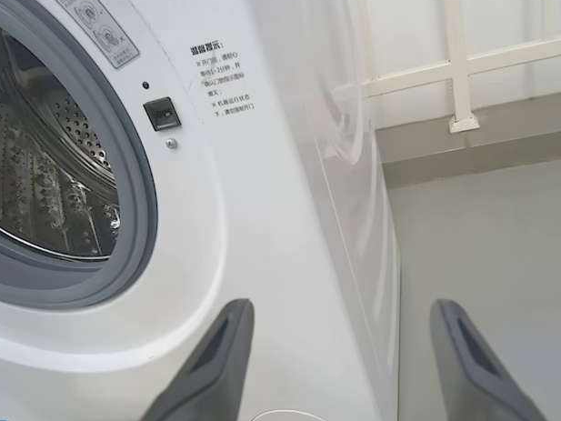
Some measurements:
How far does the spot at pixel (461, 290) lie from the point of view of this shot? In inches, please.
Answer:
28.7 in
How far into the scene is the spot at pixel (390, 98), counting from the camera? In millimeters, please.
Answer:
1138 mm
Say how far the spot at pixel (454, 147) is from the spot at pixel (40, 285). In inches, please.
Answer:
35.4 in
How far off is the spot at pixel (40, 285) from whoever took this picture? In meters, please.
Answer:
0.486 m
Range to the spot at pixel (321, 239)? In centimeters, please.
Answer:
34.6 cm
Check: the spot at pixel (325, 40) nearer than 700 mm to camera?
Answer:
yes
